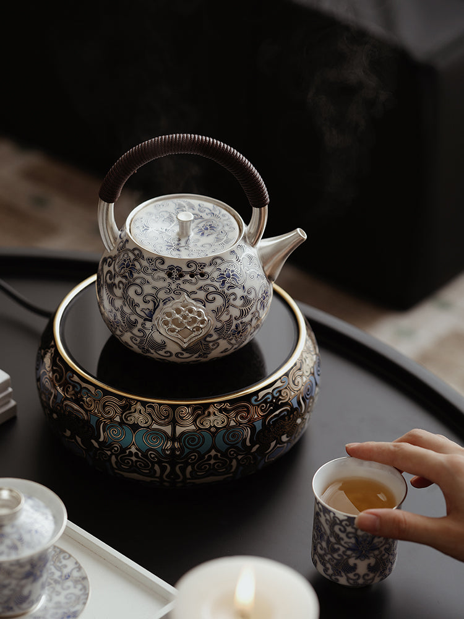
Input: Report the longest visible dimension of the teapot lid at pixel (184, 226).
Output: 84 millimeters
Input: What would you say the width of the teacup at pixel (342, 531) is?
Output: 56 millimeters
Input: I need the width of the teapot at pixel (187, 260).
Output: 163 millimeters
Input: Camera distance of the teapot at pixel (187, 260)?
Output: 842 millimeters
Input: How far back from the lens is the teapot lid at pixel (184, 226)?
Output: 855 millimeters
